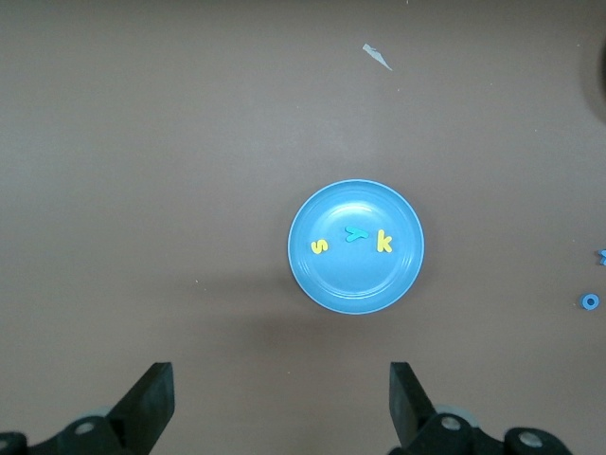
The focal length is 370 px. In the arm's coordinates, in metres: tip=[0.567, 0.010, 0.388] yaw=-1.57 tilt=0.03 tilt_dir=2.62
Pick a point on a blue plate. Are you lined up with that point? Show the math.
Blue plate: pixel (355, 285)
Where the gripper would land: (303, 244)
Offset right in the image ≈ 0.078 m
Offset up in the image ≈ -0.064 m
Image right, in the arm's axes = (cos(yaw), sin(yaw)) = (cos(-1.57), sin(-1.57)) = (0.001, -1.000)
Image up, in the arm's axes = (-sin(yaw), cos(yaw)) = (1.000, 0.001)
Move = offset right · image right + offset up · image up = 0.078 · (0.001, -1.000) + (-0.064) · (1.000, 0.001) = (-0.064, -0.078) m
Target = tip + move = (0.567, 0.010) + (-0.064, -0.078) = (0.503, -0.068) m
Distance to move = √((-0.064)² + (-0.078)²) = 0.101 m
Lined up (within 0.02 m)? 0.101 ≥ 0.02, so no
